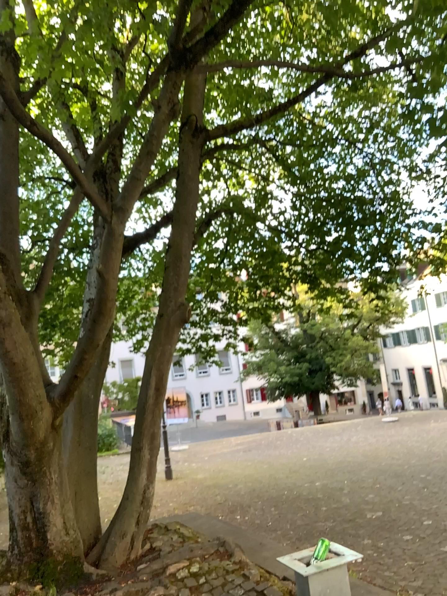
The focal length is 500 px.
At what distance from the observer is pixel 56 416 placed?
3725mm

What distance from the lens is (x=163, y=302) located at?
4.38 metres

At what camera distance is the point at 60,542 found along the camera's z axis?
12.8ft

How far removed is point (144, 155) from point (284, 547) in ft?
11.5

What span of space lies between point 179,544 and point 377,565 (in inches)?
64.5

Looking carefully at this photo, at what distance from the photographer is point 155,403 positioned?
4.42 m

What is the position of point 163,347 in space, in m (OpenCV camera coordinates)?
(-0.52, 0.49, 4.38)

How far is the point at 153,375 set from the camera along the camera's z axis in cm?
443

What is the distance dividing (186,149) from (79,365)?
85.1 inches

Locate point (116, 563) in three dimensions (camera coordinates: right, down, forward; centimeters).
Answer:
(-83, 212, 388)

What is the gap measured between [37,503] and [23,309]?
1.58 m

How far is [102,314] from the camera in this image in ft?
11.2

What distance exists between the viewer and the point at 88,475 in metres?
4.48

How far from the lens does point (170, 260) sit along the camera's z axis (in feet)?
14.5

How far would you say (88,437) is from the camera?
177 inches

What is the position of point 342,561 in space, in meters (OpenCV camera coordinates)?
(0.66, 1.48, 2.74)
